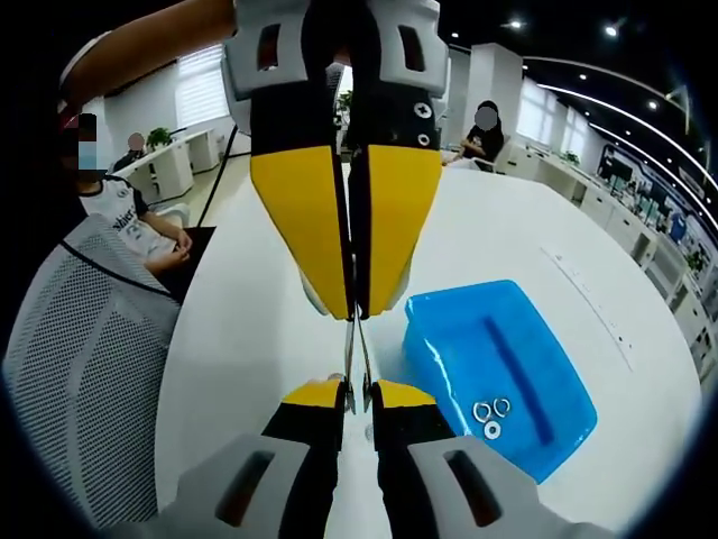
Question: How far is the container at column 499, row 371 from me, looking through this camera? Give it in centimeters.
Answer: Approximately 18.0 cm

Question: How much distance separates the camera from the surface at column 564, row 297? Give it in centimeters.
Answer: Approximately 25.7 cm

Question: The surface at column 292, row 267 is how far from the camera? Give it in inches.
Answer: Approximately 10.9 in

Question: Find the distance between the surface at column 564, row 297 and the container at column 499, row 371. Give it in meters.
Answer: Approximately 0.201 m

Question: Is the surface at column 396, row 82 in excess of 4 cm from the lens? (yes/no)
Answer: Yes

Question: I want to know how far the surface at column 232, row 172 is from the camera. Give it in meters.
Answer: Approximately 2.955 m

